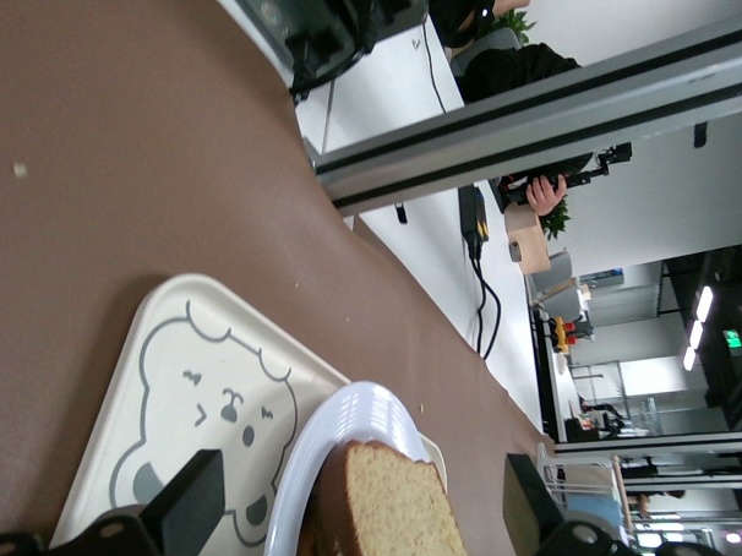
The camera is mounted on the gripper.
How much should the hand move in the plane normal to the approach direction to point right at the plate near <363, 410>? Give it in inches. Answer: 0.4 inches to the left, 0.8 inches down
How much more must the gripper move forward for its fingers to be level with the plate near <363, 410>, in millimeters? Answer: 137 millimeters
